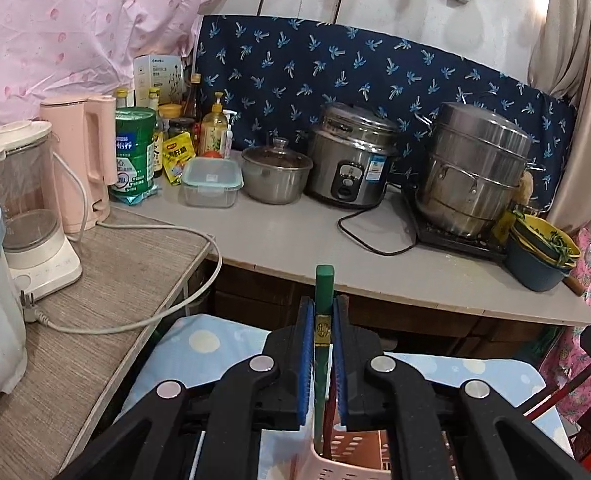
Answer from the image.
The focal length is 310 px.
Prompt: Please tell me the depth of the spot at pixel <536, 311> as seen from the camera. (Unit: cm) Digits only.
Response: 54.9

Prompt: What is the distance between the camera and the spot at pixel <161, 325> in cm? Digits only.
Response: 46.2

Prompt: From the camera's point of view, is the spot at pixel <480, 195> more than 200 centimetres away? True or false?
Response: false

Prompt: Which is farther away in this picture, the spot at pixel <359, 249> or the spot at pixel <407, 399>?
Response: spot at pixel <359, 249>

